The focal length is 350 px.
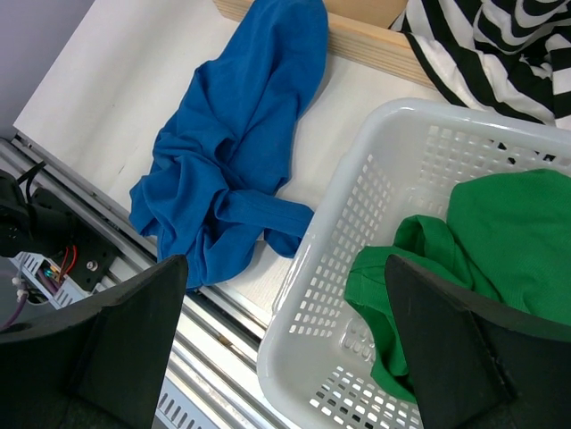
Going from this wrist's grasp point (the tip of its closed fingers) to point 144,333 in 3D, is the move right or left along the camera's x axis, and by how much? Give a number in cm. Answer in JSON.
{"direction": "left", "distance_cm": 4.3}

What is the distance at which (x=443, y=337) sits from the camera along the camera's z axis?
3.71 inches

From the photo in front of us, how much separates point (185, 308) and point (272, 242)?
0.14 m

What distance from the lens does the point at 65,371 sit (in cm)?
6.9

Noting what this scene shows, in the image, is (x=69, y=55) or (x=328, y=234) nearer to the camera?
(x=328, y=234)

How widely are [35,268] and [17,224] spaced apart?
14.4cm

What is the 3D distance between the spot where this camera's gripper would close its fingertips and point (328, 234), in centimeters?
13.5

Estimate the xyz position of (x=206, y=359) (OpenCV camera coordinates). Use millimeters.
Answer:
(-94, 160, 395)

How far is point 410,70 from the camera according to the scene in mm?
375

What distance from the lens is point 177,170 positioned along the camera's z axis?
0.40 meters

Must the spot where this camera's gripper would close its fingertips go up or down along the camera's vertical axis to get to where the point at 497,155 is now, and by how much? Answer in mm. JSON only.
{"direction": "up", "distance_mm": 69}

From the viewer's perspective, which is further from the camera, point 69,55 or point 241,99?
point 69,55

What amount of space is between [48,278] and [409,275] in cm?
54.9

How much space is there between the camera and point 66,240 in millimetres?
477

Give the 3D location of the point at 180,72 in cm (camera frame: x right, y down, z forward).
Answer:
(-16.0, -21.4, 51.2)

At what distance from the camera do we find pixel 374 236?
1.139 ft

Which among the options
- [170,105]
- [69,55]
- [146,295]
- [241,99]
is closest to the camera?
[146,295]

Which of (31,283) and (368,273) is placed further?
(31,283)

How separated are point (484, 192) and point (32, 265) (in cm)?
59.6

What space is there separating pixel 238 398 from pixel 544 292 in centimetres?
30.1

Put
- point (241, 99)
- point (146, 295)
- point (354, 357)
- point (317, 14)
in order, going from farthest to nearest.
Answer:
point (241, 99), point (317, 14), point (354, 357), point (146, 295)

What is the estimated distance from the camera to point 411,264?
127 mm

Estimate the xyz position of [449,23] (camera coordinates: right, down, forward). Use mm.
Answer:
(176, -214, 380)

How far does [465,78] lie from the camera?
12.91 inches

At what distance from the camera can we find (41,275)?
0.51 meters

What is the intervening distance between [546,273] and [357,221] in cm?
14.2

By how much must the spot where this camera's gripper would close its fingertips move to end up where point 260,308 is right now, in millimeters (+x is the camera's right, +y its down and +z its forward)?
(-29, 81, 239)
